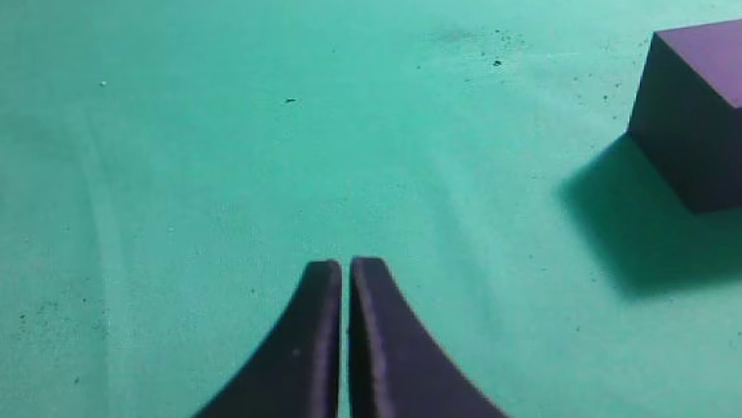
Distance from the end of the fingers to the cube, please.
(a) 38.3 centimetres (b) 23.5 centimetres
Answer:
b
